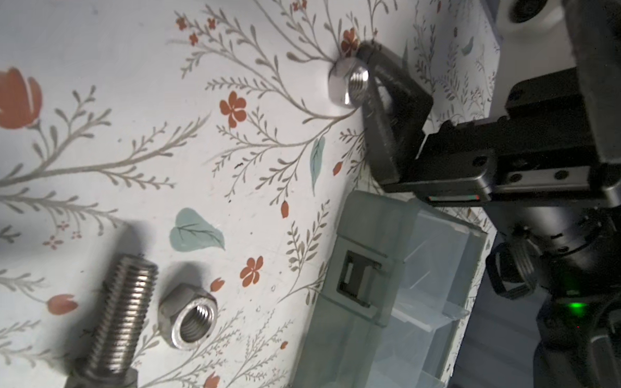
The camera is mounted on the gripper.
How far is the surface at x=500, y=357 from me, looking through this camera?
around 683 mm

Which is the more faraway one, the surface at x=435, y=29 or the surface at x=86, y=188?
the surface at x=435, y=29

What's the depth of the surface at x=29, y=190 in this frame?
around 98 mm

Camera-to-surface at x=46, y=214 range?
around 103 mm

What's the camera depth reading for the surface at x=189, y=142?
around 139 mm

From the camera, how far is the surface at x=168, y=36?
around 122 mm

